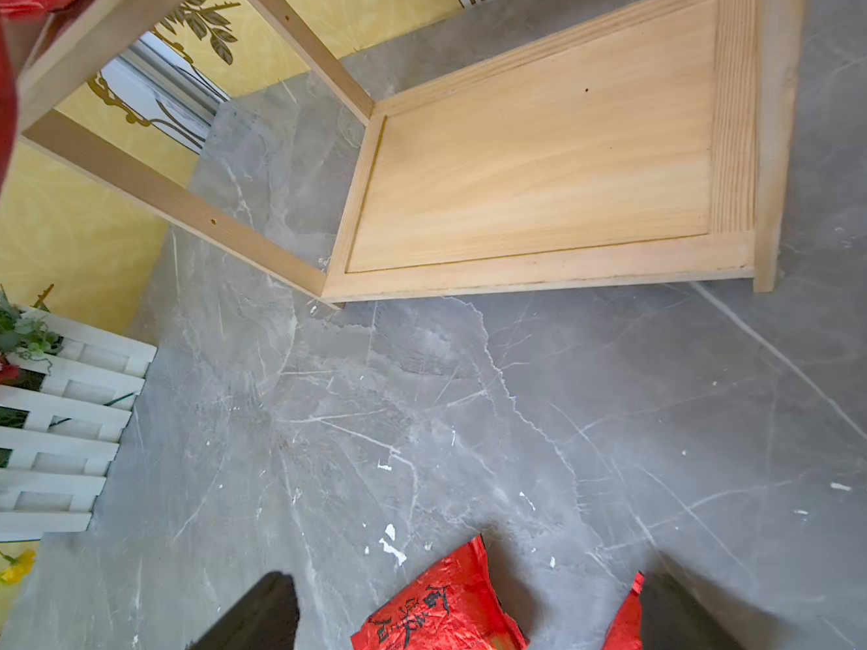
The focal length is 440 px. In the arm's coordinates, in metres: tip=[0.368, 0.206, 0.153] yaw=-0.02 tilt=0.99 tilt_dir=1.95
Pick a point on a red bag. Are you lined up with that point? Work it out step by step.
Red bag: pixel (439, 641)
Where the gripper would land if lowered vertically: (617, 575)
Gap right in the picture ≈ -0.085 m
Gap up in the picture ≈ -0.030 m
Picture right, in the arm's axes = (cos(yaw), sin(yaw)) = (cos(-0.02), sin(-0.02)) = (1.000, -0.020)
Picture up, in the arm's axes = (-sin(yaw), cos(yaw)) = (0.020, 1.000)
Move = gap right × picture right + gap up × picture up = -0.085 × (1.000, -0.020) + (-0.030) × (0.020, 1.000) = (-0.086, -0.028) m
Target = tip + move = (0.368, 0.206) + (-0.086, -0.028) = (0.282, 0.178) m
Distance to move = √((-0.086)² + (-0.028)²) = 0.090 m
Lined up (within 0.02 m)? 0.090 ≥ 0.02, so no
